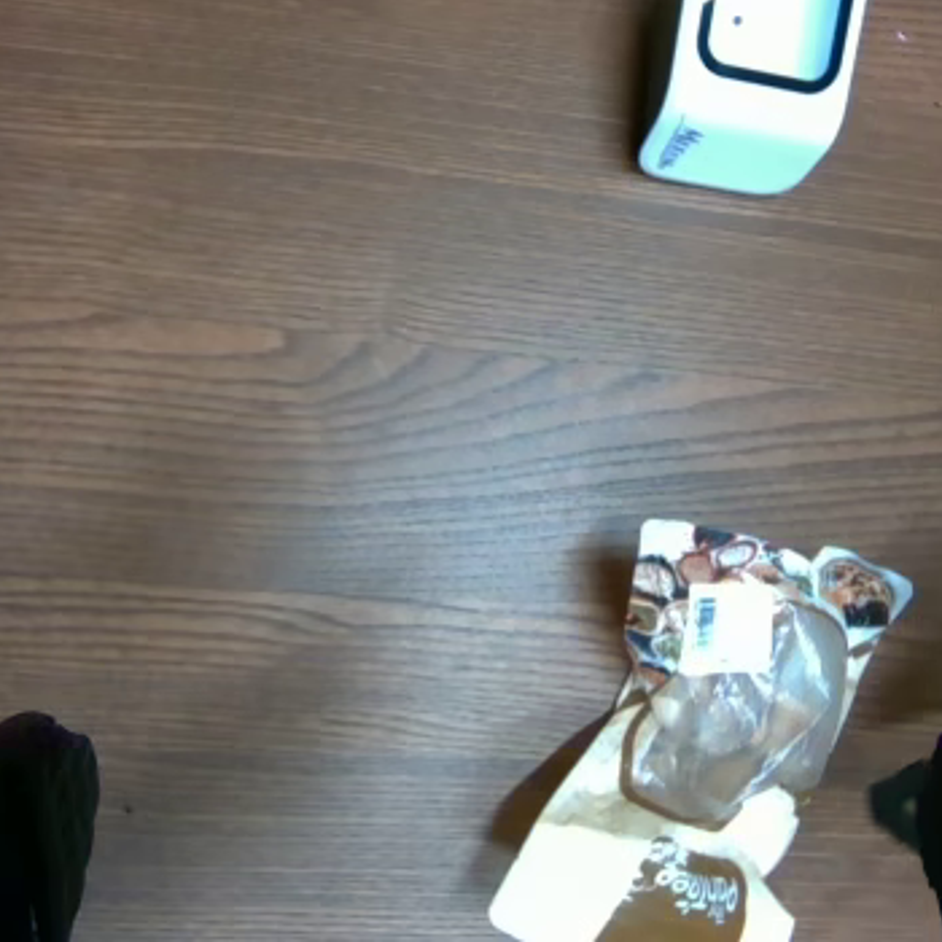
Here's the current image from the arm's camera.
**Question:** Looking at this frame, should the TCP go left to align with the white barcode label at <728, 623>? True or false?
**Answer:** False

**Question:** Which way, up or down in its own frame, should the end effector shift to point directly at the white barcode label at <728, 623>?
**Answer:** Down

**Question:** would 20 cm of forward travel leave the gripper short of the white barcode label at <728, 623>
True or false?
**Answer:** True

